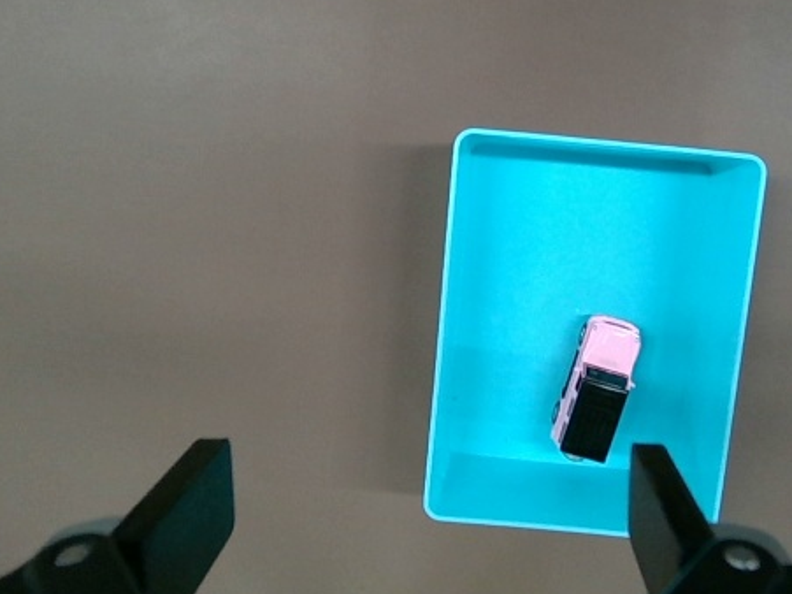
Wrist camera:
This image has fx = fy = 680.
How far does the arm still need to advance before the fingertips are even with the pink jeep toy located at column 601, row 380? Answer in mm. Roughly 412 mm ahead of the tips.
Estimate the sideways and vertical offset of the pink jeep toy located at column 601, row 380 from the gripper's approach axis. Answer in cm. You'd move 11.9 cm to the right and 13.5 cm down.
